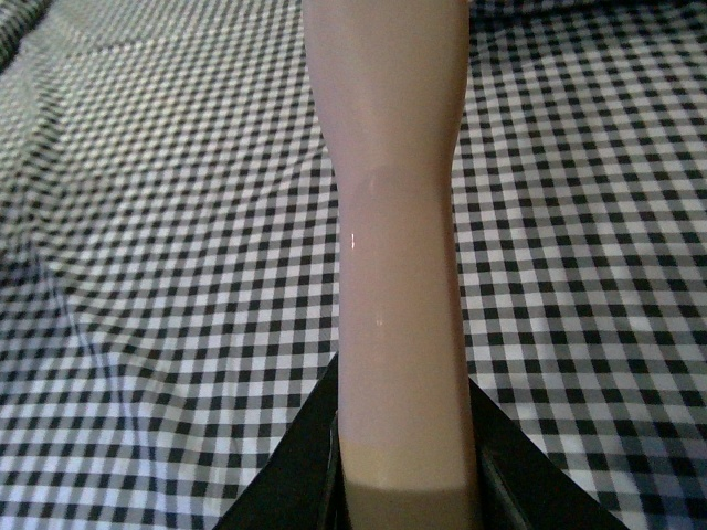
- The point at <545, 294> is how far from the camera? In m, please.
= 0.314
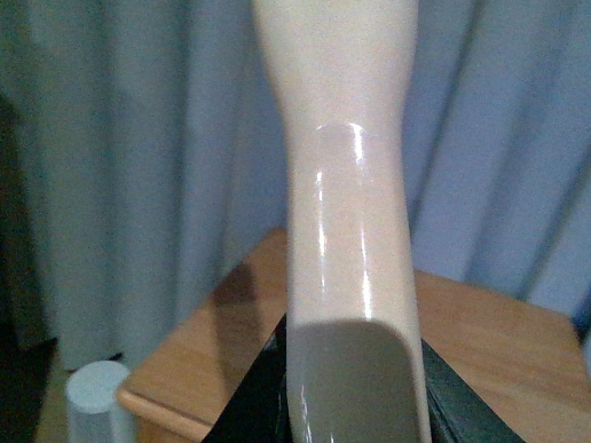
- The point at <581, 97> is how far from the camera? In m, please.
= 0.528
